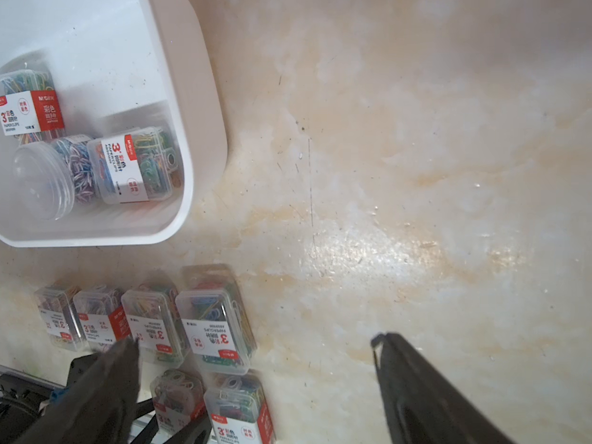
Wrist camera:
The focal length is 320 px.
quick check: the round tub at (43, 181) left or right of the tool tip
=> left
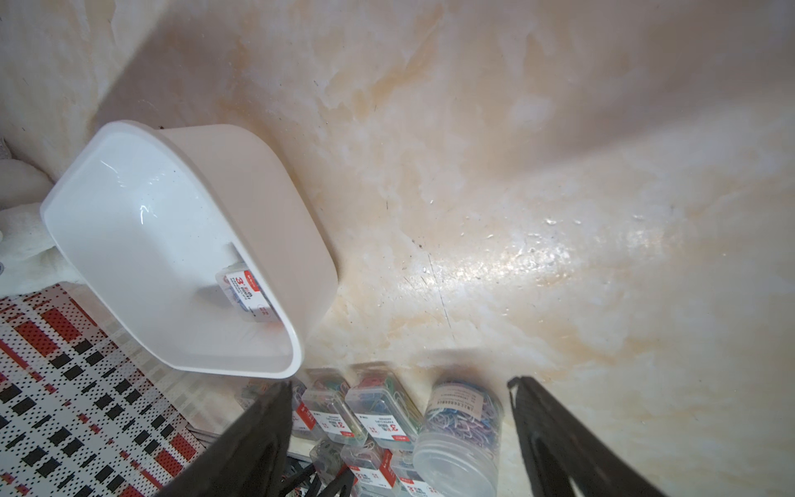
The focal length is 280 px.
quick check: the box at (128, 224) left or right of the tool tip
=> left
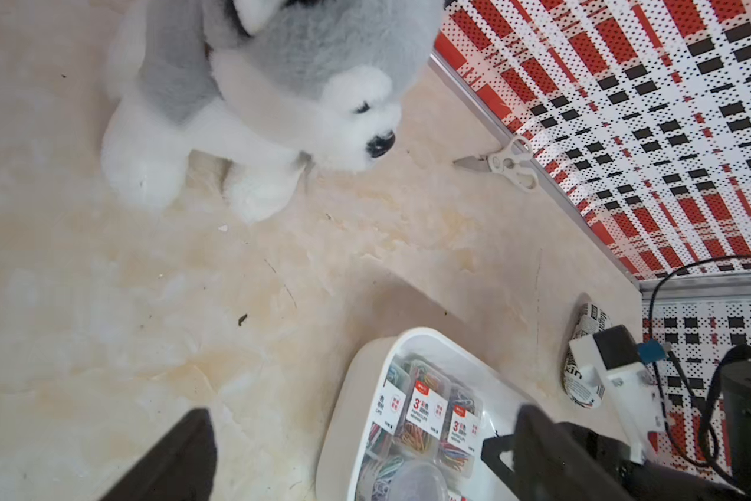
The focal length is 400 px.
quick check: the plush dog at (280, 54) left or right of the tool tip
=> left
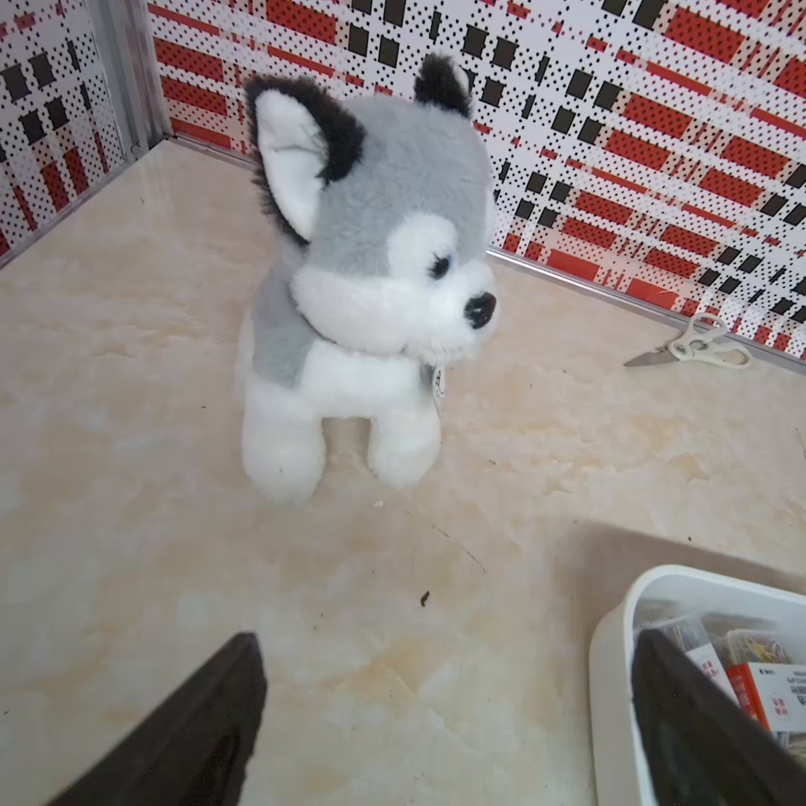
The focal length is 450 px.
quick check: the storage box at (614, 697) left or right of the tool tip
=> right
